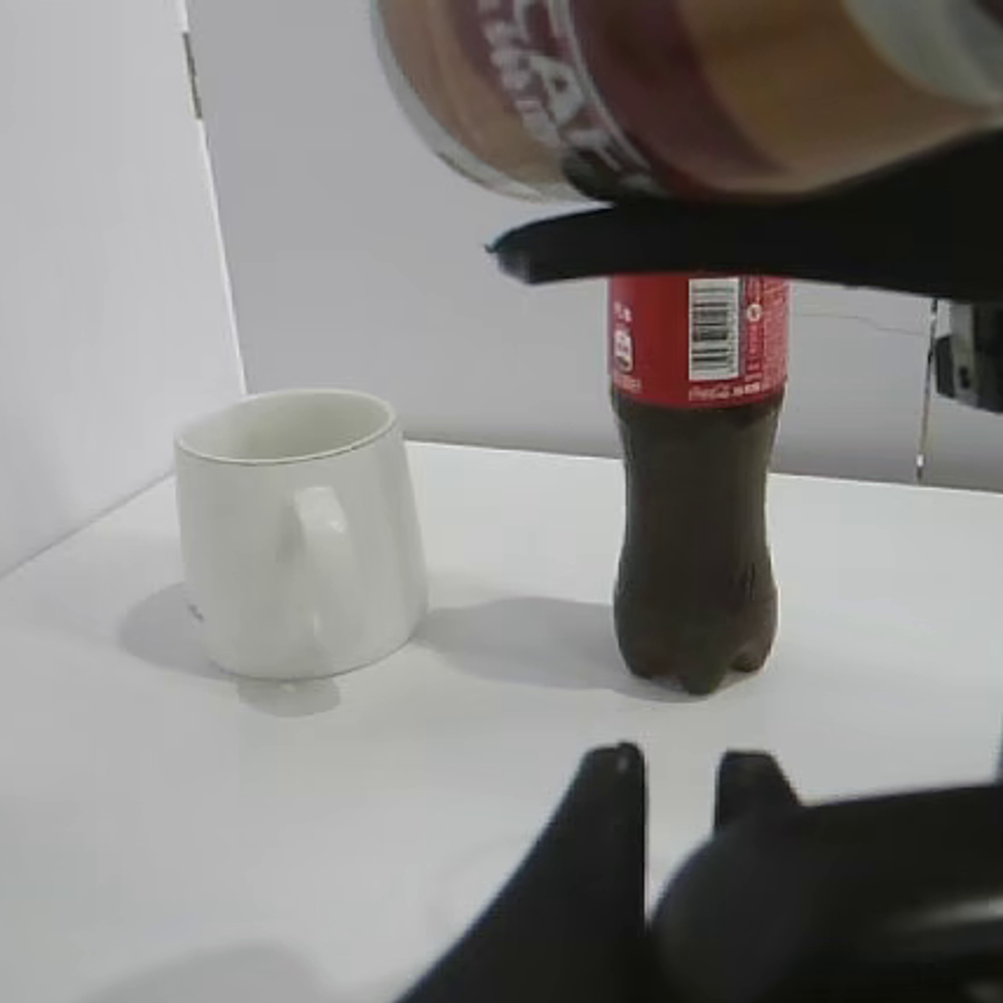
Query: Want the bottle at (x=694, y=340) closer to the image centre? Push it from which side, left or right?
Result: right
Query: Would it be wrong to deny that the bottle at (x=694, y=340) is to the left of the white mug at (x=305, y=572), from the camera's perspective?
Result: no
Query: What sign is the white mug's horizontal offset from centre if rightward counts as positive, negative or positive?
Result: negative
